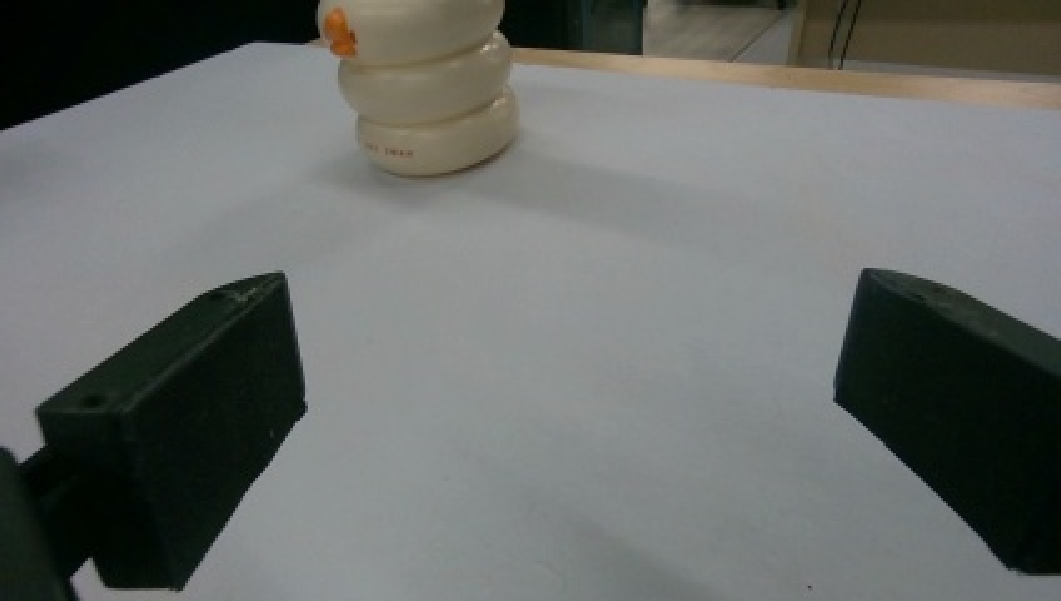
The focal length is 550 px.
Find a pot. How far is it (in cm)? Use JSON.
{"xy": [424, 78], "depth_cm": 28.6}
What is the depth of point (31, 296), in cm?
28.1
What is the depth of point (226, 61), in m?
0.601
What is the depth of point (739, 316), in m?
0.206
